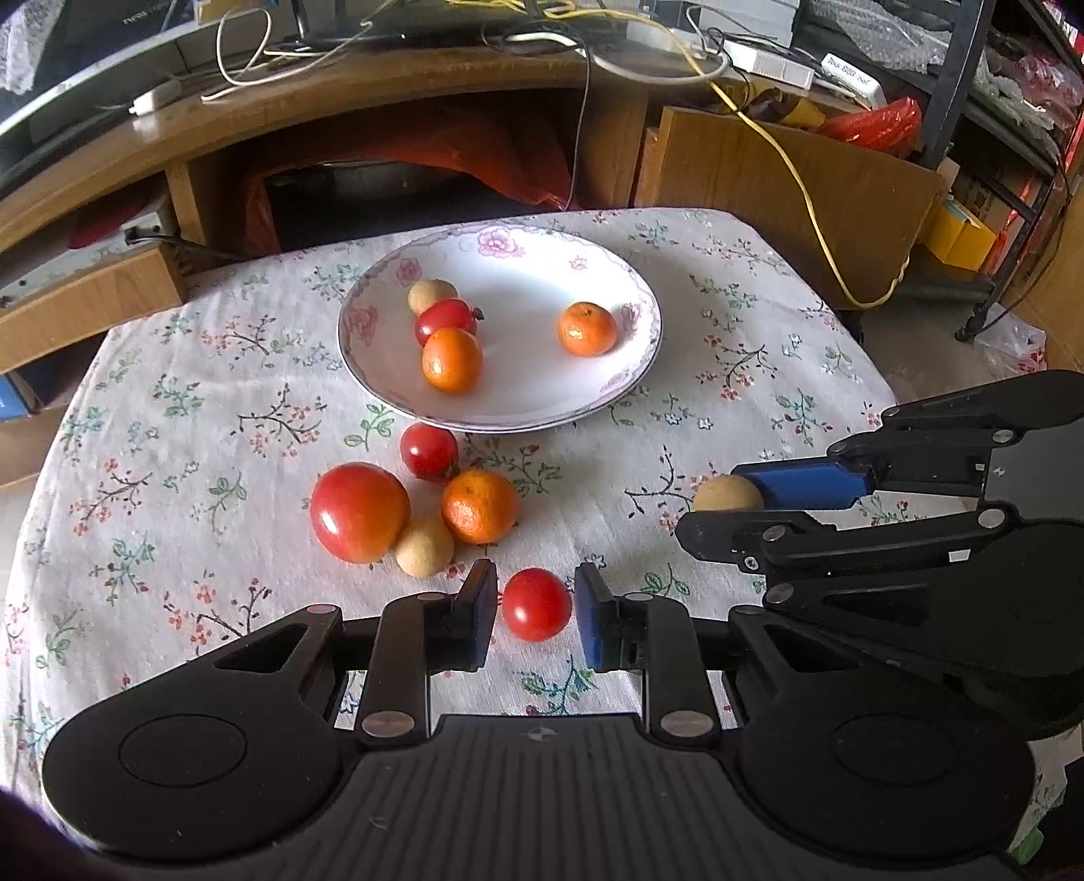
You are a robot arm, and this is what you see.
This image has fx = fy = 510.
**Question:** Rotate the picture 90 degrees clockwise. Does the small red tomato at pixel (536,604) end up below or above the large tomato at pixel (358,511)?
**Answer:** below

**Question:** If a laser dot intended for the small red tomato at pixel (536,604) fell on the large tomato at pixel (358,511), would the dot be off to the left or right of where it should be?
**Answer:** left

